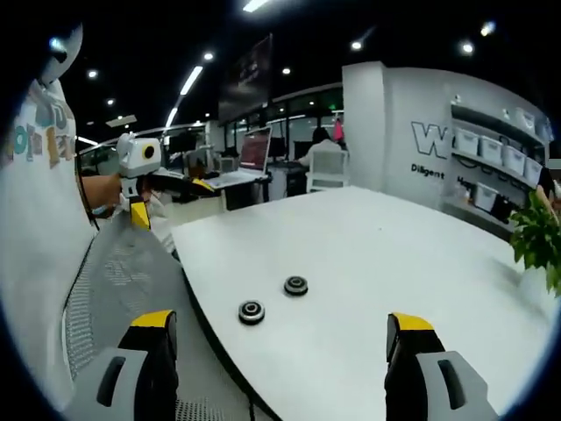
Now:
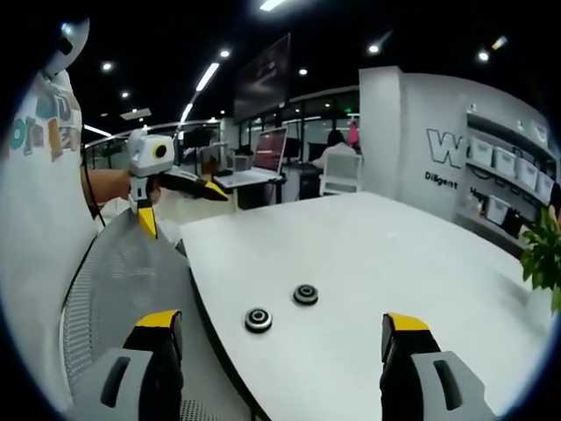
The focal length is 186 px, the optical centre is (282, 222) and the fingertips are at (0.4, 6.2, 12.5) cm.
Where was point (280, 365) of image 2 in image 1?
[275, 354]
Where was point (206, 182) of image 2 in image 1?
[193, 179]
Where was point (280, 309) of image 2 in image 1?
[272, 300]
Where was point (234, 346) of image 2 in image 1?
[229, 337]
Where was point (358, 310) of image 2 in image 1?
[348, 299]
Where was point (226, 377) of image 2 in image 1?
[223, 368]
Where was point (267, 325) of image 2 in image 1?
[260, 317]
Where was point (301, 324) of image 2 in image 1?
[293, 315]
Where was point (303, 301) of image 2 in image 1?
[294, 292]
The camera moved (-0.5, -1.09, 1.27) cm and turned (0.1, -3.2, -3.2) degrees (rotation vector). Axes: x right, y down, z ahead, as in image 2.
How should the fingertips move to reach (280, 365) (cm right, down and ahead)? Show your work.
In image 1: (275, 354)
Lens distortion: too large to triangulate
Depth by eye ≈ 19.5 cm
Right of the camera ≈ -0.3 cm
Down from the camera ≈ 19.0 cm
Offset = (right, down, depth) - fingertips = (-0.3, 19.0, 19.5) - (0.4, 6.2, 12.5) = (-0.7, 12.8, 7.0) cm
If I closed now, would that point be between the fingertips? no
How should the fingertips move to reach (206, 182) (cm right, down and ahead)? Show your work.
In image 1: (193, 179)
Lens distortion: small
Without the rotation = (193, 179) rotated by (-0.1, 3.2, 3.2) degrees = (208, 176)
Disparity in y = 176 - 182 = -6 px, too small to triangulate
Depth by eye ≈ 29.5 cm
Right of the camera ≈ -13.1 cm
Down from the camera ≈ -6.8 cm
Offset = (right, down, depth) - fingertips = (-13.1, -6.8, 29.5) - (0.4, 6.2, 12.5) = (-13.5, -13.0, 17.0) cm
If I closed now, would that point be between the fingertips? no
